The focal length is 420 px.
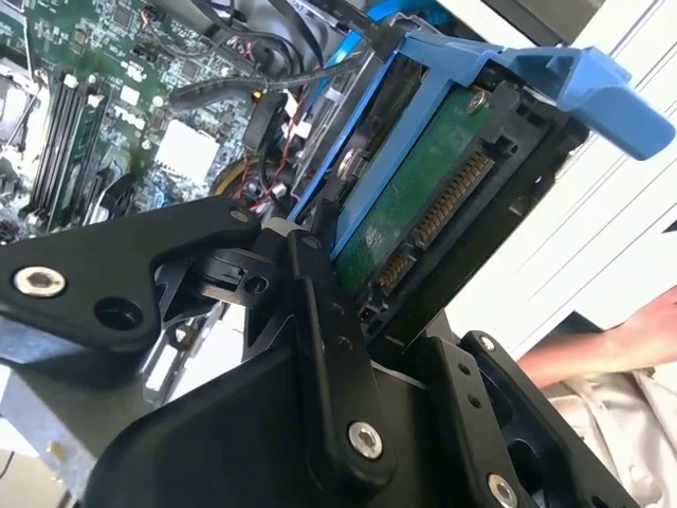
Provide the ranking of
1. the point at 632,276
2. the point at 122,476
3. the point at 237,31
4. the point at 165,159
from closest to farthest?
the point at 122,476 → the point at 237,31 → the point at 165,159 → the point at 632,276

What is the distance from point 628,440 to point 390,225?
78.6 centimetres

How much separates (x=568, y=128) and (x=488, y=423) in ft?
0.20

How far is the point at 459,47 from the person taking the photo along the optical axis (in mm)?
113

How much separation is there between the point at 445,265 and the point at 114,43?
350mm

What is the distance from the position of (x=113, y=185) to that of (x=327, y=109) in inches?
7.30

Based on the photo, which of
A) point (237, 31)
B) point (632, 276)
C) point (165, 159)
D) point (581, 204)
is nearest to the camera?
point (237, 31)

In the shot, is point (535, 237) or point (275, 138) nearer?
point (275, 138)

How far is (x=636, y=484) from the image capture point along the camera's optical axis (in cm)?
62.2

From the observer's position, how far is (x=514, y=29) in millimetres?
190

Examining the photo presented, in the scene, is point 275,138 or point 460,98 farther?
point 275,138

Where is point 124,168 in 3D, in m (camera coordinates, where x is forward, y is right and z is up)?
(0.379, -0.194, 0.076)

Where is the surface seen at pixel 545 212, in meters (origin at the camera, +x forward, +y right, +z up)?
(0.408, 0.204, 0.039)

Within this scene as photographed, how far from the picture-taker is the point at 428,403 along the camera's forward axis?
0.304 feet

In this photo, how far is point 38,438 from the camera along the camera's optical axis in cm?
6.3

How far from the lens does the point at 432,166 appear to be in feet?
0.34

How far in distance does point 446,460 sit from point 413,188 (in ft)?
0.21

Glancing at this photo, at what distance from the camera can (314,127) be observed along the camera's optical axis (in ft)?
0.99

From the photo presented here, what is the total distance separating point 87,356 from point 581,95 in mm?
93

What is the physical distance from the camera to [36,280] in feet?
0.21

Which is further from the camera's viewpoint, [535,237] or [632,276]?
[632,276]

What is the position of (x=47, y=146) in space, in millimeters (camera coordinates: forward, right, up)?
(363, -254, 92)

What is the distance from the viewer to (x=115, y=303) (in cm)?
7.0
